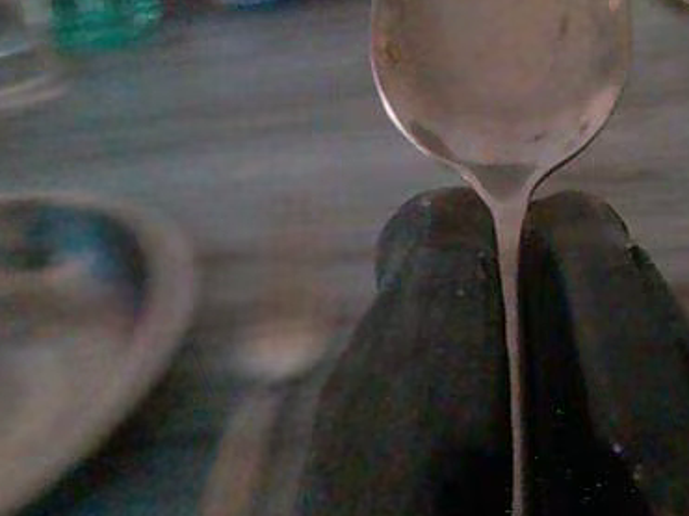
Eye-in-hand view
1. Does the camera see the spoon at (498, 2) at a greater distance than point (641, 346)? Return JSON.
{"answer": true}
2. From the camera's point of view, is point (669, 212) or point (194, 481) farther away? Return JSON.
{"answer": "point (669, 212)"}
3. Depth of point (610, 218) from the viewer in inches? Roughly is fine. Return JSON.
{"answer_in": 3}
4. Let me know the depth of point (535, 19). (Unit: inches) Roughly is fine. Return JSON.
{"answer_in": 4}
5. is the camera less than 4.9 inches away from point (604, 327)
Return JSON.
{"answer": true}
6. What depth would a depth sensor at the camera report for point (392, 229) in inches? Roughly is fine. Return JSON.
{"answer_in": 4}
